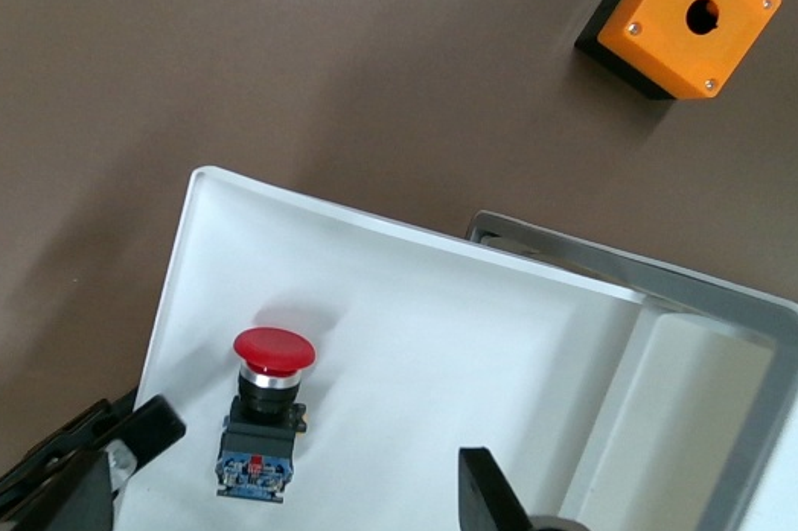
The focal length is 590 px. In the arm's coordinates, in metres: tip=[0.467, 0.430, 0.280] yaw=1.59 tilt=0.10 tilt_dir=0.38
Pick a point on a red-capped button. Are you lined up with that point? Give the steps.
Red-capped button: pixel (274, 350)
Where the gripper would land: (289, 314)
Error right in the picture ≈ -0.006 m
Error up in the picture ≈ -0.009 m
Picture right, in the arm's axes = (cos(yaw), sin(yaw)) = (cos(1.59), sin(1.59)) = (-0.019, 1.000)
Picture up, in the arm's axes = (-sin(yaw), cos(yaw)) = (-1.000, -0.019)
Move = error right × picture right + error up × picture up = -0.006 × (-0.019, 1.000) + (-0.009) × (-1.000, -0.019) = (0.009, -0.006) m
Target = tip + move = (0.467, 0.430) + (0.009, -0.006) = (0.476, 0.424) m
Length of the move = √(0.009² + (-0.006)²) = 0.011 m
Lined up (within 0.02 m)? 0.011 < 0.02, so yes
